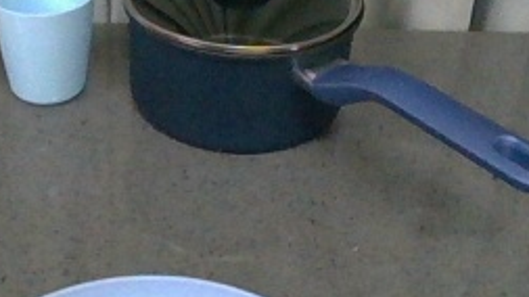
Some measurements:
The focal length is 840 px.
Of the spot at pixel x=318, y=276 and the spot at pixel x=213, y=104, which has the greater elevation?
spot at pixel x=213, y=104
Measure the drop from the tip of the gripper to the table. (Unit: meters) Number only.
0.280
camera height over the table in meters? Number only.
0.348
